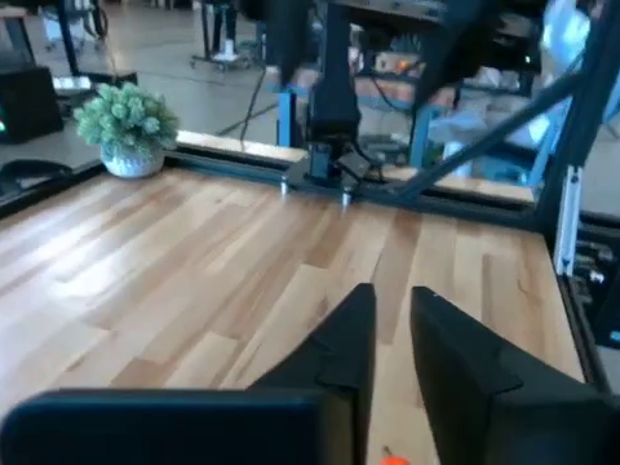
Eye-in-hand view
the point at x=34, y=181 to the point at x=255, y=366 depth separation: 11.5 inches
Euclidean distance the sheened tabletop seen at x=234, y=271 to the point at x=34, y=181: 15.3 inches
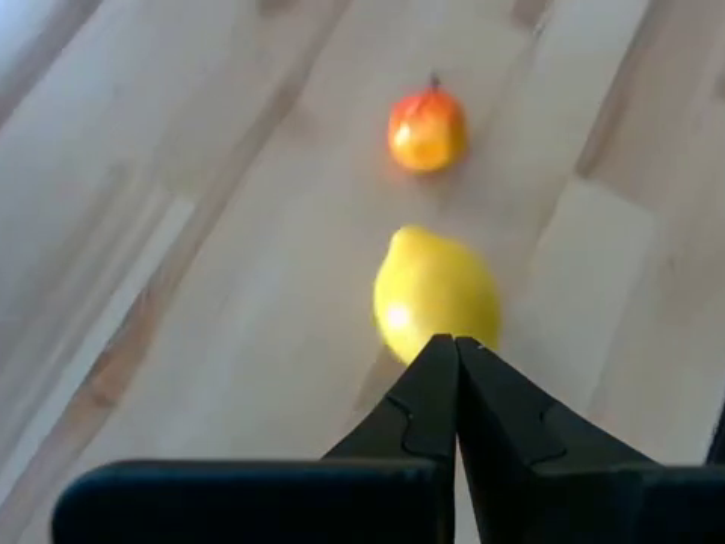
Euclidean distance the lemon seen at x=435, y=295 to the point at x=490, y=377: 3.1 inches
